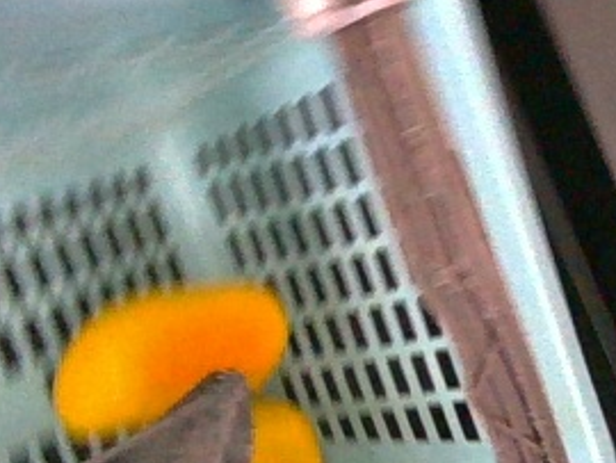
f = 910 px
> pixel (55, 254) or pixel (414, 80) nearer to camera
Pixel (414, 80).
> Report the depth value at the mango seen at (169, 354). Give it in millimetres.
~431mm.
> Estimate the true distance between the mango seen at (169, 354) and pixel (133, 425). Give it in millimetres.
~34mm.
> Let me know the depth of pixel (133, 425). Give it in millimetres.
~425mm.
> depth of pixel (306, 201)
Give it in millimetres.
~458mm.
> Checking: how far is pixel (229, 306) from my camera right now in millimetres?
~460mm.
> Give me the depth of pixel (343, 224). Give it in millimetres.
~448mm.
